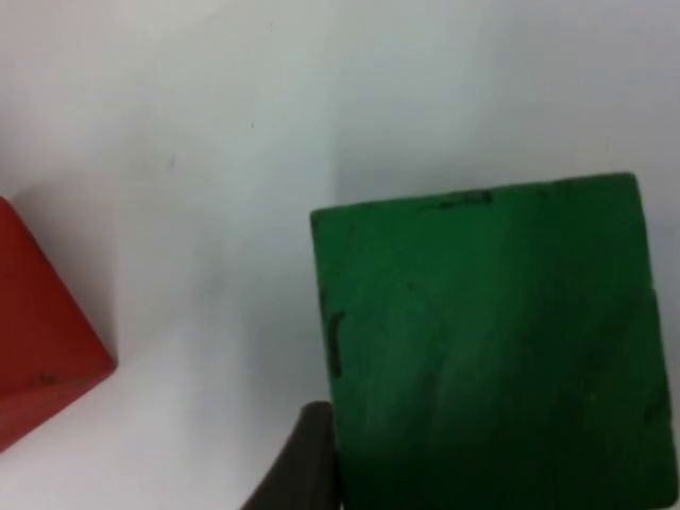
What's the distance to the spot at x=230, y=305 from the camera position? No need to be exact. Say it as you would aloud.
fifteen centimetres
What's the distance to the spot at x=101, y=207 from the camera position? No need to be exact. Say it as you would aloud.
sixteen centimetres
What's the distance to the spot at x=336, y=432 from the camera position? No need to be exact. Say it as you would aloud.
ten centimetres
